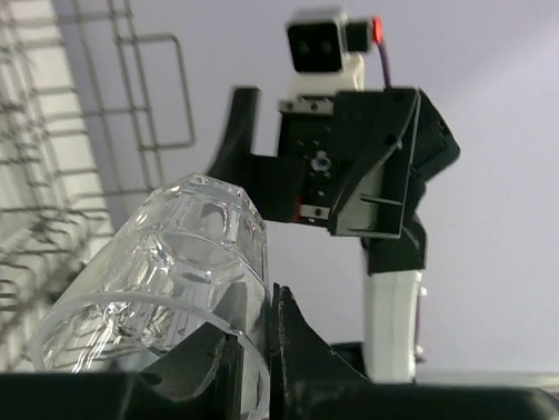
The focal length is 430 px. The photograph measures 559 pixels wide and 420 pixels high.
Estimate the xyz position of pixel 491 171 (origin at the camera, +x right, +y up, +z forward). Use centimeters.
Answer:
(37.8, 6.8, 77.0)

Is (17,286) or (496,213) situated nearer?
(17,286)

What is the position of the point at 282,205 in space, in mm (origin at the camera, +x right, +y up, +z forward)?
(3, 3, 332)

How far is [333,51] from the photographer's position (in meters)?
0.33

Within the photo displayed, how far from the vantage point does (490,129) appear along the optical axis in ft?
2.43

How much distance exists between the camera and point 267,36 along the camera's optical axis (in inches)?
26.93

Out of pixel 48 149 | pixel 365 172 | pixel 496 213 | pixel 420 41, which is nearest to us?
pixel 365 172

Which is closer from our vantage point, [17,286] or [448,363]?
[17,286]

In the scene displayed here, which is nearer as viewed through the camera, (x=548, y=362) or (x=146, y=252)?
(x=146, y=252)

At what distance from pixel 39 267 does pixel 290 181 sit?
40.0 centimetres

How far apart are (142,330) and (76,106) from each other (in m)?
0.66

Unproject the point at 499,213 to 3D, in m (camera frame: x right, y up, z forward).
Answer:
(0.411, -0.008, 0.803)

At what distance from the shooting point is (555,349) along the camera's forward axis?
0.94 metres

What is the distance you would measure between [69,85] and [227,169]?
0.52m

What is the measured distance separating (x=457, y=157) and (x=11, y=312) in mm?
505

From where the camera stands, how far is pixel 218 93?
2.351 ft

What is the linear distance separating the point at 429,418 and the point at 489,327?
1005mm

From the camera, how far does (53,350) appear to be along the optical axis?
132mm

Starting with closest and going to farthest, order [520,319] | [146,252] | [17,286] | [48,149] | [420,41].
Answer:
[146,252], [17,286], [48,149], [420,41], [520,319]

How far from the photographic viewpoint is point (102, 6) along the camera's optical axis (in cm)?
66.5

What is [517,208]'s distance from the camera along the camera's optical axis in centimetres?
79.8

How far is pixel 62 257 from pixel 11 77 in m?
0.24

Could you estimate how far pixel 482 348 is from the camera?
93.1 centimetres
